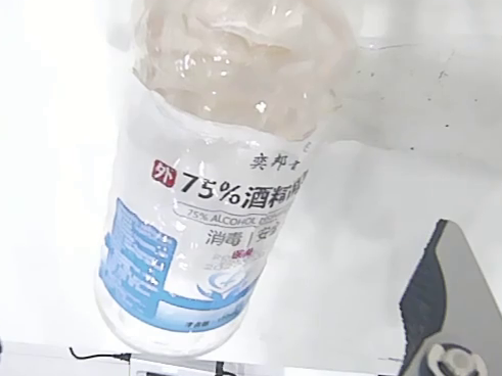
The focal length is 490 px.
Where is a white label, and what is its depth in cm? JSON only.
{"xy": [201, 195], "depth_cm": 14.1}
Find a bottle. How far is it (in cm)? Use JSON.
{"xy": [242, 41], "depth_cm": 12.5}
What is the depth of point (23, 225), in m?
0.251
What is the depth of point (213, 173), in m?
0.136
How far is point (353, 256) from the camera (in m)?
0.235
